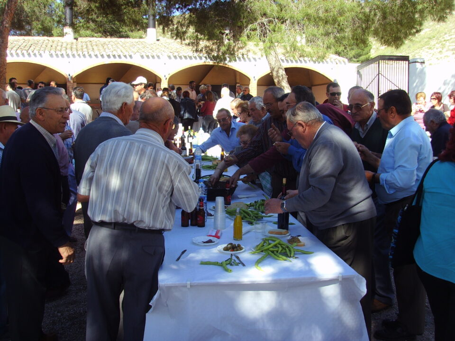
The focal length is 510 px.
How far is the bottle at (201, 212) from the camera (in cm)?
353.0
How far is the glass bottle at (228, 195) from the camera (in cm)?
399.5
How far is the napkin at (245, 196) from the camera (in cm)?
431.4
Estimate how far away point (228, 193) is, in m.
3.966
